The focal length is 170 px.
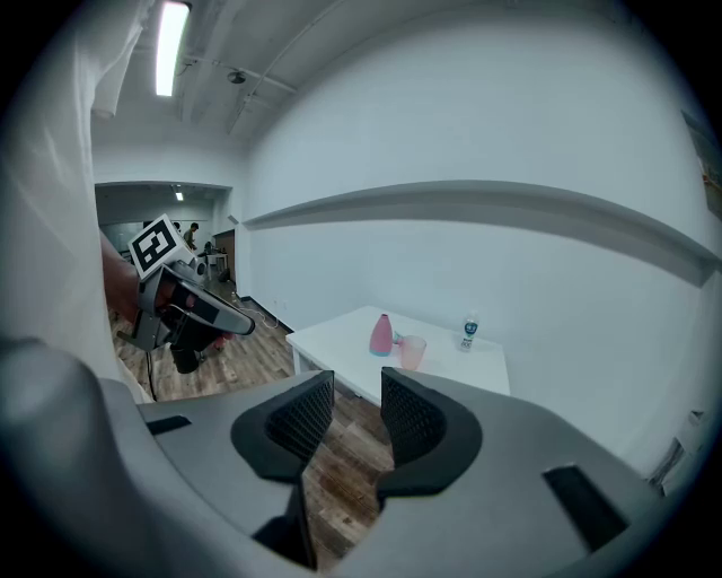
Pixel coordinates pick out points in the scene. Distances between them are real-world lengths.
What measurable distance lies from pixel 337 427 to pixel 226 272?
4.767m

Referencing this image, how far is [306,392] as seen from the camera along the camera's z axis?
8.1 centimetres

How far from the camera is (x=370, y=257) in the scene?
1151mm

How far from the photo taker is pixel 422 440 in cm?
6.2

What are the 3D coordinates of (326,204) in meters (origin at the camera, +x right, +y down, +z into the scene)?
(-0.273, -0.704, 1.382)

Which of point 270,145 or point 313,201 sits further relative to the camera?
point 270,145

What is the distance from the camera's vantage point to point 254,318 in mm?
2357

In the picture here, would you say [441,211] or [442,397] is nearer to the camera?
[442,397]

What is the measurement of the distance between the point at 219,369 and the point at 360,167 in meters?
2.037

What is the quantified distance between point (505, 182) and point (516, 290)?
47.8 cm

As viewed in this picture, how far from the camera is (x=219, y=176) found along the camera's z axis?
7.003 feet

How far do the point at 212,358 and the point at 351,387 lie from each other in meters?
1.797

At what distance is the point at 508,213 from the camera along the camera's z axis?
61.4 cm

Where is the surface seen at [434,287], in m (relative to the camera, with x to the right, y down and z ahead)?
(0.417, 0.003, 0.888)

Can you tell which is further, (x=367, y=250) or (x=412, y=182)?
(x=367, y=250)

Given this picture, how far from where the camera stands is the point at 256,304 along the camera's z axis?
2855 mm

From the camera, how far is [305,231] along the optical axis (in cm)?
161.9

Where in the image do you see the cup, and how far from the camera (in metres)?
[413,353], 0.501 metres
